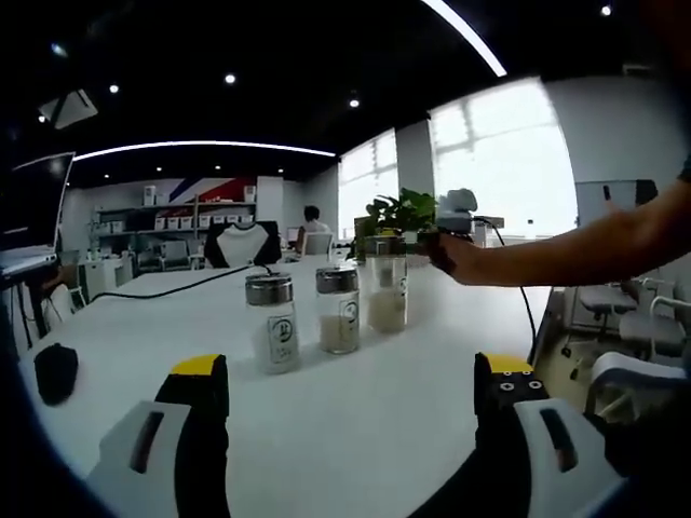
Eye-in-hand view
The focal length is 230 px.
**Which is farther out, the point at (418,284) or the point at (380,212)? Tell me briefly.**
The point at (380,212), I'd say.

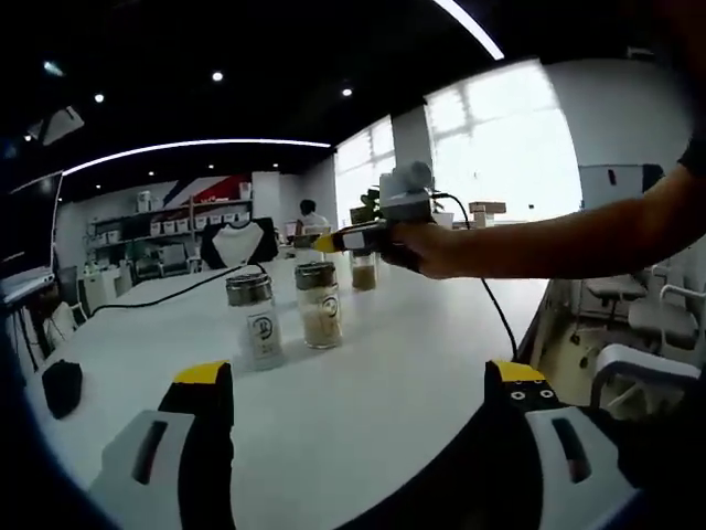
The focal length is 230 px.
**Which is farther out, the point at (403,441) or the point at (194,338)? Tell me briefly.**
The point at (194,338), I'd say.

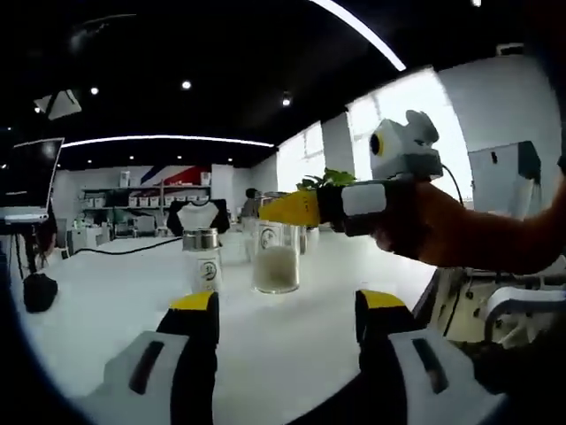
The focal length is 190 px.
**Which is farther out, the point at (380,201) or the point at (223,308)? Tell me briefly.**
The point at (223,308), I'd say.

